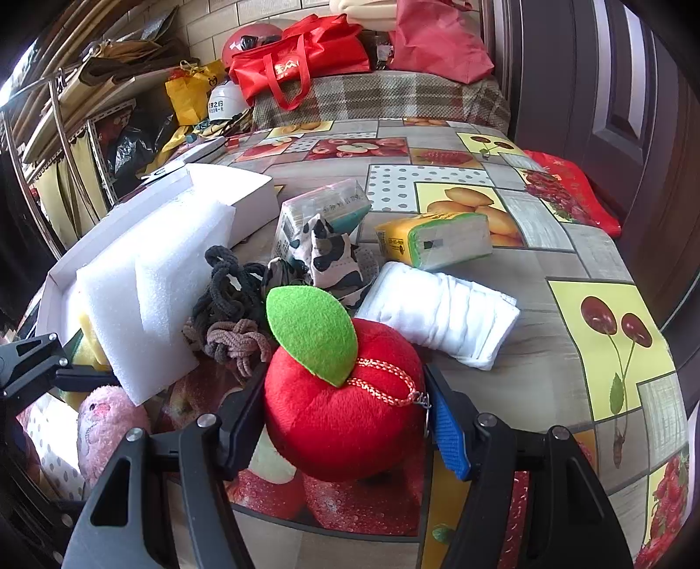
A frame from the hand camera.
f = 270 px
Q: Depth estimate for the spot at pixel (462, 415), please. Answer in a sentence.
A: The spot at pixel (462, 415) is at a depth of 7.5 centimeters.
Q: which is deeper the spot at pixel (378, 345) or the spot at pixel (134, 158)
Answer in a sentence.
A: Comparing how far the spot at pixel (378, 345) and the spot at pixel (134, 158) are from the camera, the farther is the spot at pixel (134, 158).
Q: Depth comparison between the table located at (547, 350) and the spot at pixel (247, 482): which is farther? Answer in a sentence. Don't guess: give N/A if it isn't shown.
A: Of the pair the table located at (547, 350) and the spot at pixel (247, 482), the one farther out is the table located at (547, 350).
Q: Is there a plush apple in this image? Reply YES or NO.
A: YES.
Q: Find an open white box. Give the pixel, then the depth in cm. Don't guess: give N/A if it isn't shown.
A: (236, 188), 29.5 centimeters
